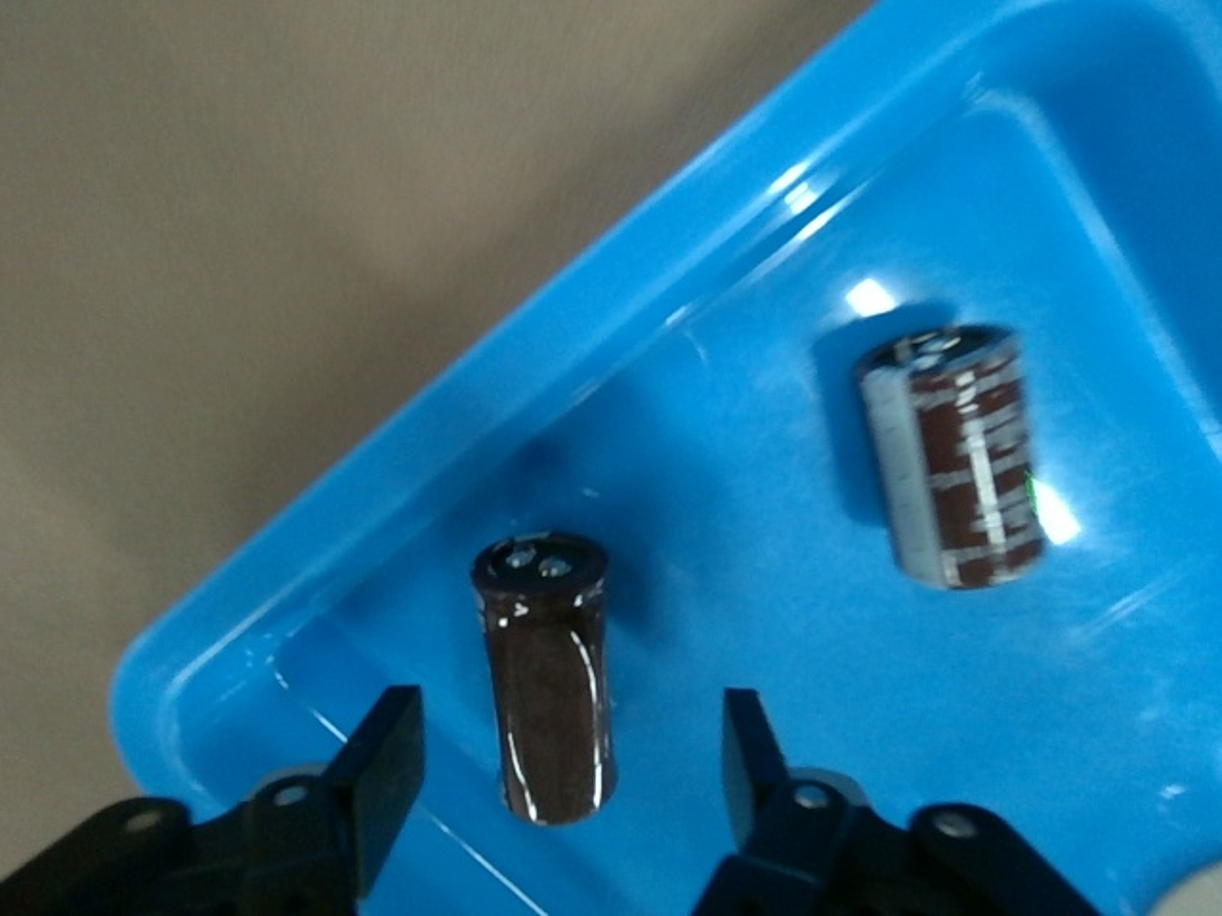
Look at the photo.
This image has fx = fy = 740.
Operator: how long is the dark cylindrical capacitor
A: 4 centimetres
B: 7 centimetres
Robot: B: 7 centimetres
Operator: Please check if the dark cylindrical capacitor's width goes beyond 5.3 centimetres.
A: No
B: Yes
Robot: A: No
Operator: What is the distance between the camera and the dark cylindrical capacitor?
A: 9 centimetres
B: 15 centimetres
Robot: B: 15 centimetres
